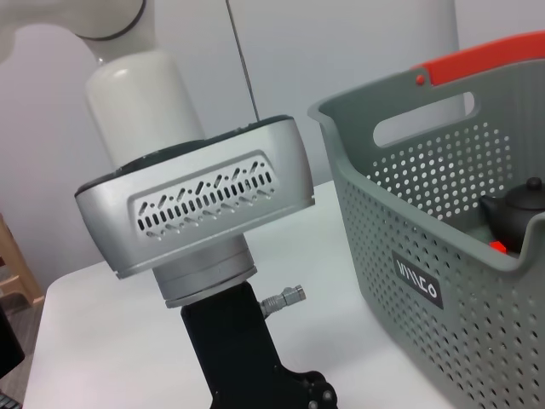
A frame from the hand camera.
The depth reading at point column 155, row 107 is 29 cm.
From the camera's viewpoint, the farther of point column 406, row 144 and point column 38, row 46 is point column 38, row 46.
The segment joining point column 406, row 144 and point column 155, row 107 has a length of 29 cm.
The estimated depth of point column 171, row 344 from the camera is 51 cm.
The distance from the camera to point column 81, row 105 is 71 cm.
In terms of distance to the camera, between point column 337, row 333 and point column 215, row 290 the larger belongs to point column 337, row 333.
